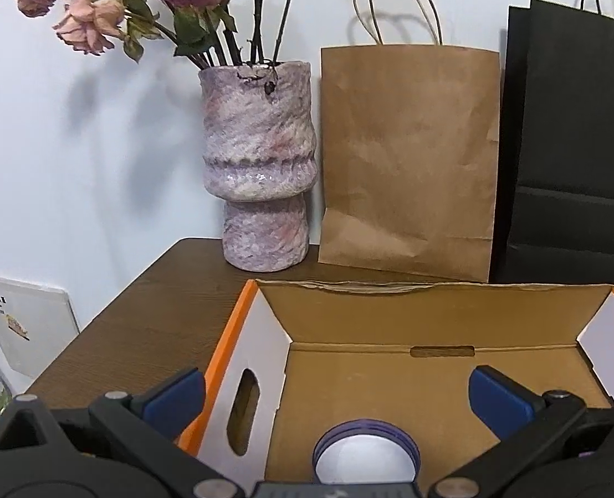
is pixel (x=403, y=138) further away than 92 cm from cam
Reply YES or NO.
NO
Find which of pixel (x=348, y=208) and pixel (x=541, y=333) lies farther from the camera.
pixel (x=348, y=208)
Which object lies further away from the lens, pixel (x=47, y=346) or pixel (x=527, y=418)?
pixel (x=47, y=346)
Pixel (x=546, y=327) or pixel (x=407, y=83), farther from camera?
pixel (x=407, y=83)
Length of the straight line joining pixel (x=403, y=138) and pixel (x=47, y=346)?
94.8 cm
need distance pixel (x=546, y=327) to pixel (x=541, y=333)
0.8 cm
